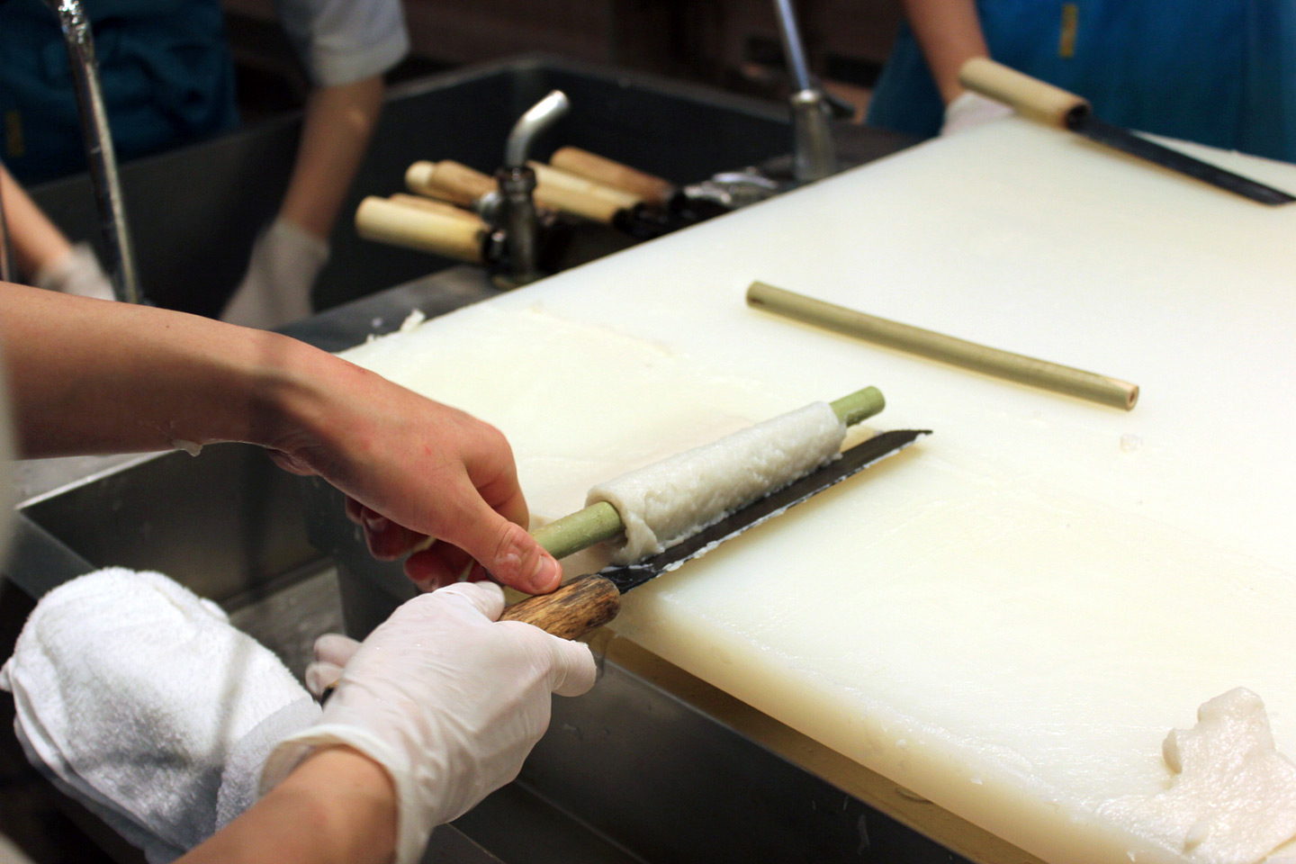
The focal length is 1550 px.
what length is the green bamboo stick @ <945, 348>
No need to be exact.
around 24 cm
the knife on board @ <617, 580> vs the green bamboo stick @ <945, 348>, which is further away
The green bamboo stick is the more distant one.
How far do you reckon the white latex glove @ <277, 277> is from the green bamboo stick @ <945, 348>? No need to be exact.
About 81 cm.
